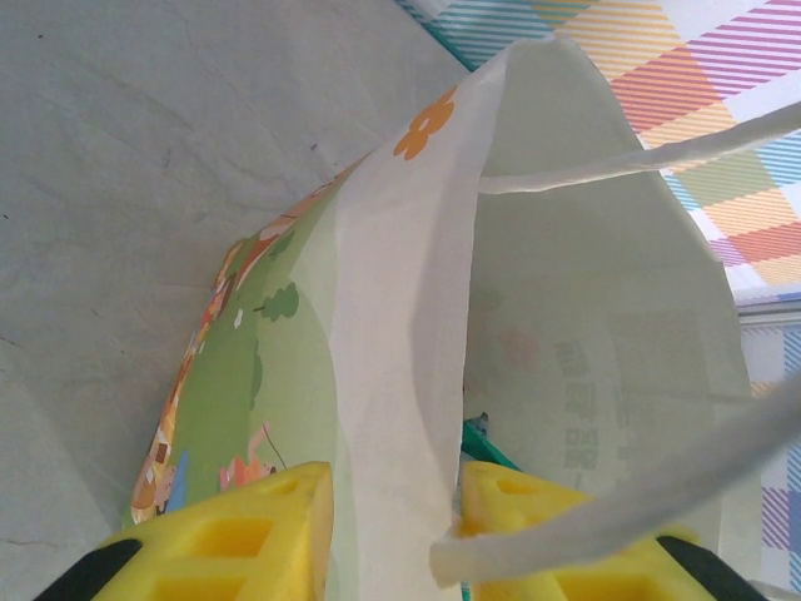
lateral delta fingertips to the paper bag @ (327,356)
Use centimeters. left 1.9
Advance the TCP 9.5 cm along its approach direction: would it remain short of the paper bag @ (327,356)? No.
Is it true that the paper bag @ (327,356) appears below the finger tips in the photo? No.
